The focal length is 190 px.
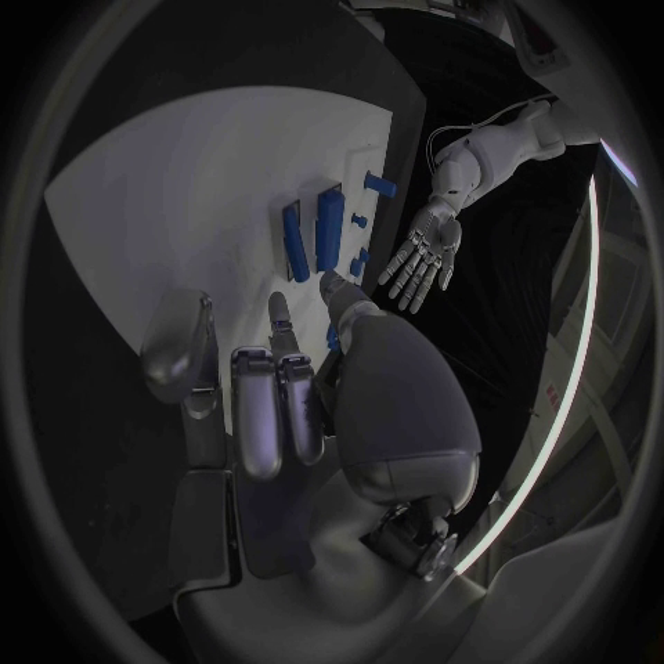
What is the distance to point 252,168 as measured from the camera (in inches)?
3.74

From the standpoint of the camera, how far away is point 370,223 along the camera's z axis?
328 millimetres

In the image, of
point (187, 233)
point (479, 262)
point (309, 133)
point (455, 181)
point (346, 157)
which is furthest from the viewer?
point (479, 262)

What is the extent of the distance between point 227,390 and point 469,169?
51.4 cm

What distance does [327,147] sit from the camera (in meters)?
0.14

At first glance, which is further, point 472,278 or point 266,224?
point 472,278

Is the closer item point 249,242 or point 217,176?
point 217,176

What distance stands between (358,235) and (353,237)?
0.03 m

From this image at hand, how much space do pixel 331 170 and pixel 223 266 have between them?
13.2 centimetres

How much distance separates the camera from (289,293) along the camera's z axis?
19.4cm

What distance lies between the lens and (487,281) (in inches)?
22.28

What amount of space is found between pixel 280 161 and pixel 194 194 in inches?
2.59

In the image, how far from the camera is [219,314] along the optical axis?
0.12m

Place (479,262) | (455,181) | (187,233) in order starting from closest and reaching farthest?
(187,233)
(455,181)
(479,262)

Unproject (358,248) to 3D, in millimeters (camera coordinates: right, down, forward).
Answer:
(57, -120, 320)

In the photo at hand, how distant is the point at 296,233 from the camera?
5.11 inches

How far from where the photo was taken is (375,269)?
566mm

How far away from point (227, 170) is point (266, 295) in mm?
92

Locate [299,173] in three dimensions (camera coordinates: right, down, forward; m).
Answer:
(-0.023, -0.103, 0.130)

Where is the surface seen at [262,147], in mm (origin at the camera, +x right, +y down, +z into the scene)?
(-42, -95, 93)

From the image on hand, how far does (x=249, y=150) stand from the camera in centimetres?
8.7

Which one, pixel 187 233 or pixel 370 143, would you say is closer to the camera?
pixel 187 233

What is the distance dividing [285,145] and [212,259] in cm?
8.3
